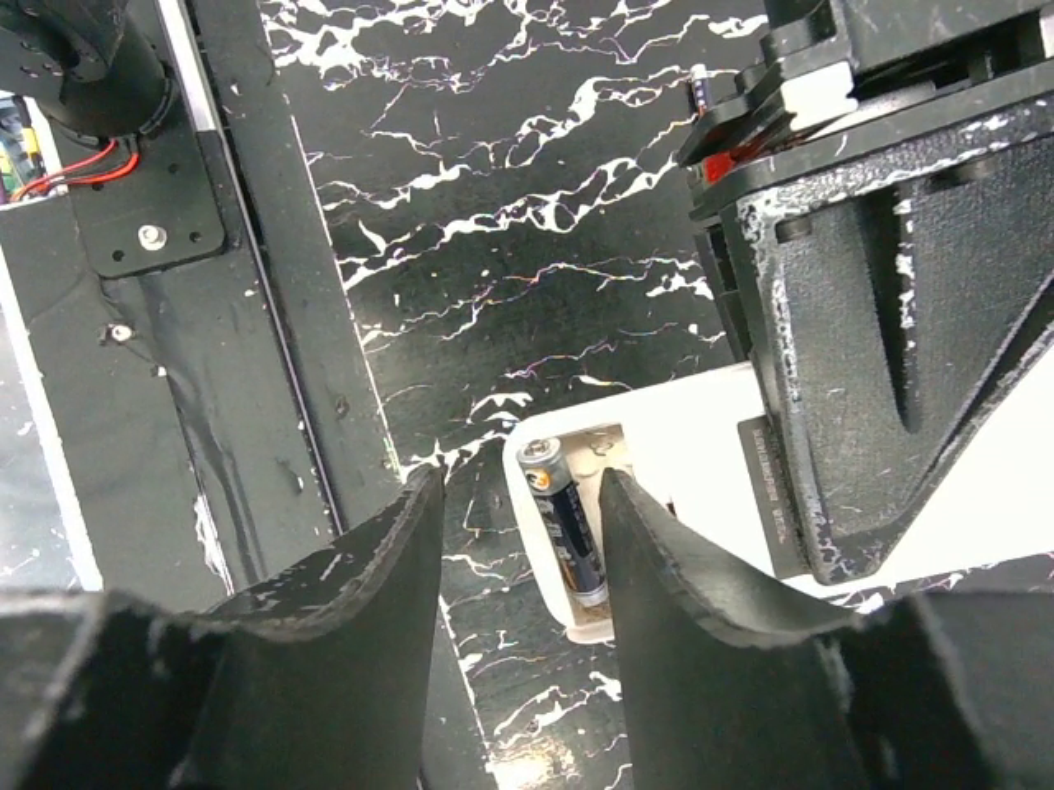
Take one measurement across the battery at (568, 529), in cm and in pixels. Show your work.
Actual size ≈ 4.1 cm
Edges: (534, 441), (598, 605)
Apparent size = sqrt((598 - 534)^2 + (605 - 441)^2) = 176 px
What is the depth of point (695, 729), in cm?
6.2
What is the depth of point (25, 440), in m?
0.334
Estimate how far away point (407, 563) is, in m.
0.096
